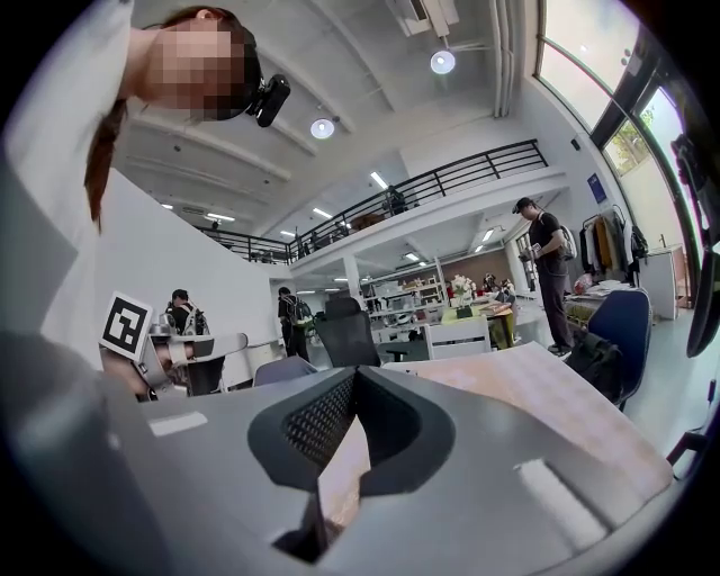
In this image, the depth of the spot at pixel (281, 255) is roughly 5.6 m.
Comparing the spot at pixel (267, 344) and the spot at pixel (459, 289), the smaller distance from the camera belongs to the spot at pixel (459, 289).
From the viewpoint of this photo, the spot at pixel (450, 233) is 4.4 m away.
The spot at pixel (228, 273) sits 2.6 m from the camera.
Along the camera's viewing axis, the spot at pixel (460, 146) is 3.1 m out.
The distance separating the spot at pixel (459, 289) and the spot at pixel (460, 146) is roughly 4.1 m.
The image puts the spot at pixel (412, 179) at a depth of 3.5 m.
